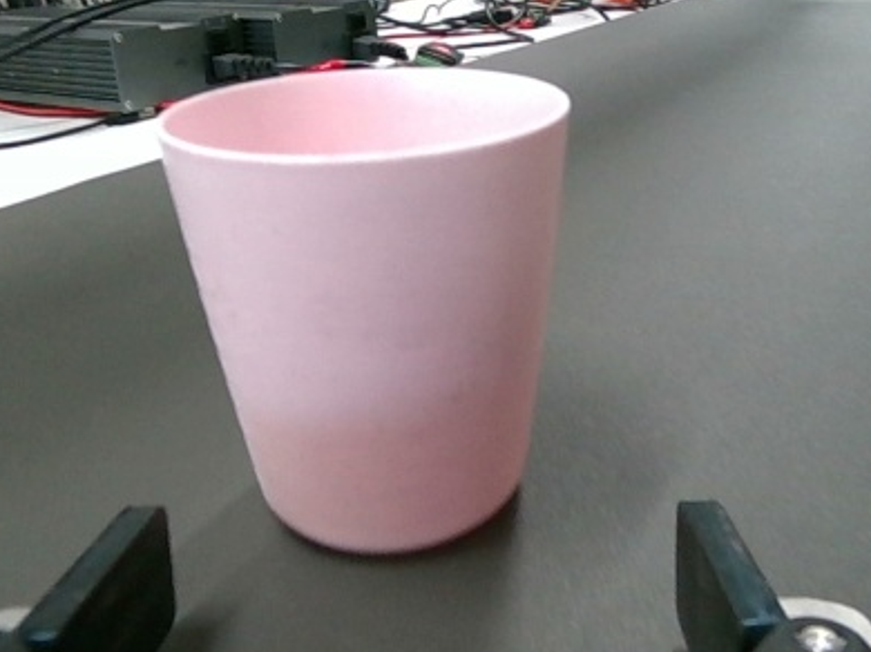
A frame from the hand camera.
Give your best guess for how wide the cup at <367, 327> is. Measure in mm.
It's about 60mm across.
